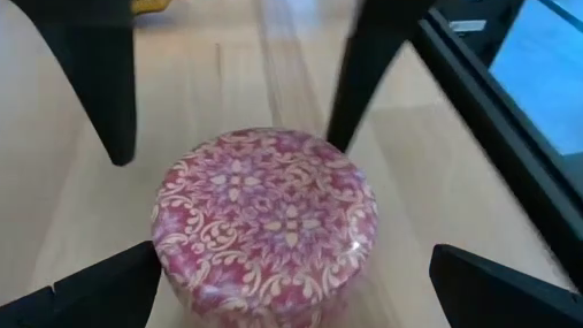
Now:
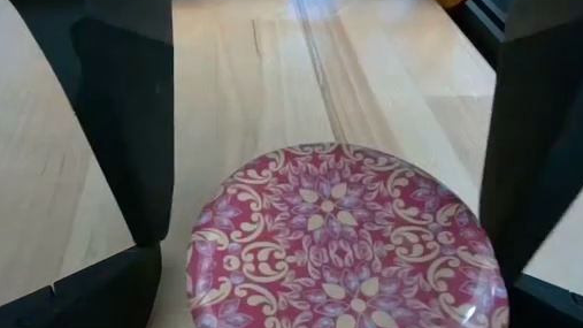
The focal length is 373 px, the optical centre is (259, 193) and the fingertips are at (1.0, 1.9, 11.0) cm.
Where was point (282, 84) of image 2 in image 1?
[238, 99]
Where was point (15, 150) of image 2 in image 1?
[2, 168]
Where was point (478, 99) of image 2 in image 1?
[411, 108]
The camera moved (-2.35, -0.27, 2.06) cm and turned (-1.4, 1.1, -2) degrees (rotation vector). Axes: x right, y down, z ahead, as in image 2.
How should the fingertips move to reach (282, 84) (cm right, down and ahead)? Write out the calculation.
In image 1: (238, 99)
Lens distortion: small
Without the rotation = (238, 99) rotated by (1.4, -1.1, 2) degrees = (234, 88)
Shift in x = 234 - 282 = -48 px
Pixels from centre = 234 - 259 = -25 px
Depth = (focal length × move right - pixels from centre × move ahead) / shift = (373 × (-2.35) - (-25) × 2.06) / (-48) = (-876.55 - (-51.5)) / (-48) = -825.05 / (-48) = 17.2 cm
Right of the camera = (x - centre x) × depth / focal length = (282 - 259) × 17.2 / 373 = 1.1 cm
Down from the camera = (y - centre y) × depth / focal length = (84 - 193) × 17.2 / 373 = -5.0 cm
From the fingertips = (right, down, depth) - fingertips = (1.1, -5.0, 17.2) - (1.0, 1.9, 11.0) = (0.1, -6.9, 6.2) cm
Between the fingers? no
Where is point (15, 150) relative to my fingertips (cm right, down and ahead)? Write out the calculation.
In image 1: (2, 168)
Lens distortion: small
Without the rotation = (2, 168) rotated by (1.4, -1.1, 2) degrees = (-8, 149)
Shift in x = -8 - 15 = -23 px
Pixels from centre = -8 - 259 = -267 px
Depth = (focal length × move right - pixels from centre × move ahead) / shift = (373 × (-2.35) - (-267) × 2.06) / (-23) = (-876.55 - (-550.02)) / (-23) = -326.53 / (-23) = 14.2 cm
Right of the camera = (x - centre x) × depth / focal length = (15 - 259) × 14.2 / 373 = -9.3 cm
Down from the camera = (y - centre y) × depth / focal length = (150 - 193) × 14.2 / 373 = -1.6 cm
From the fingertips = (right, down, depth) - fingertips = (-9.3, -1.6, 14.2) - (1.0, 1.9, 11.0) = (-10.3, -3.5, 3.2) cm
Between the fingers? no
